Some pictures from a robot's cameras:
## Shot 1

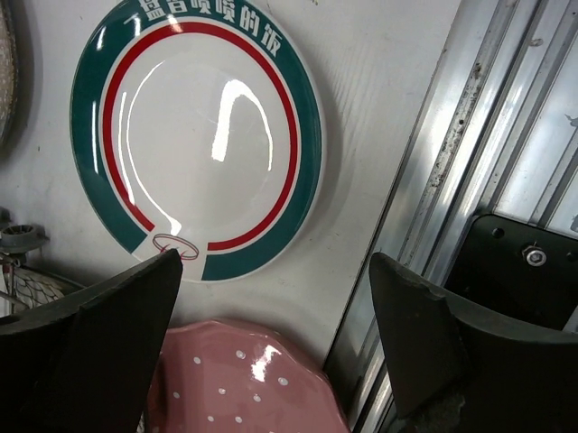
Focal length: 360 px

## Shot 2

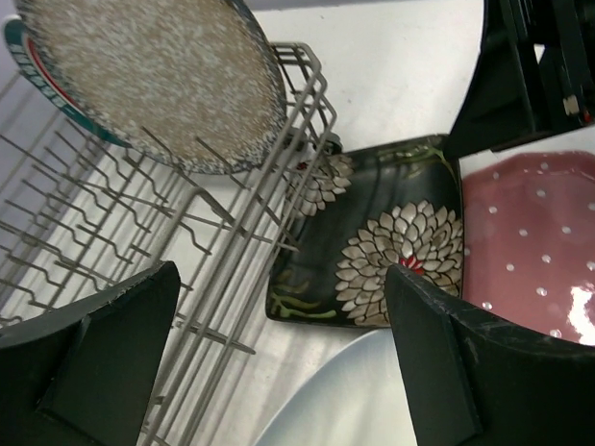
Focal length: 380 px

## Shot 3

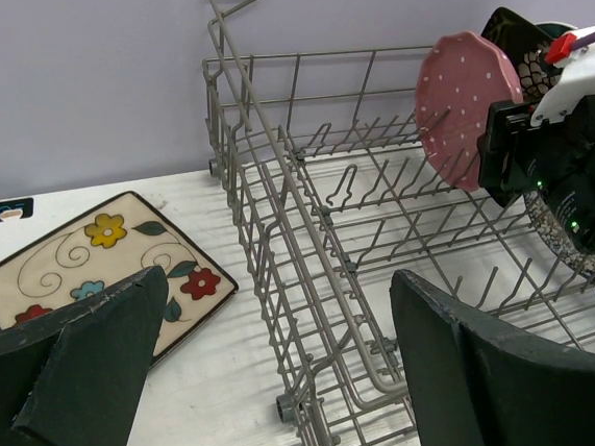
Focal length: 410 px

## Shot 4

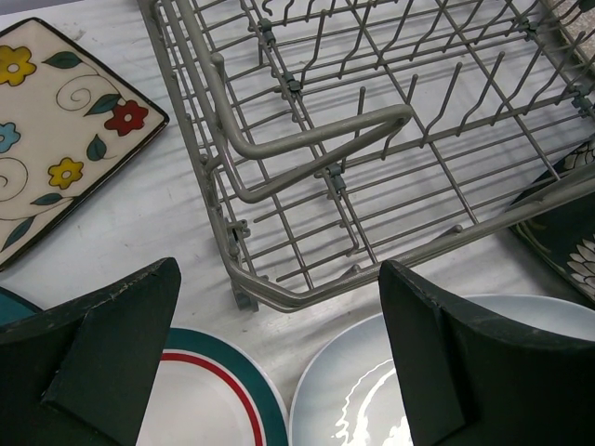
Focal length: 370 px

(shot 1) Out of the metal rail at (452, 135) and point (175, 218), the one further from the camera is point (175, 218).
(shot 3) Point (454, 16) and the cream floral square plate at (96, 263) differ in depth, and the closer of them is the cream floral square plate at (96, 263).
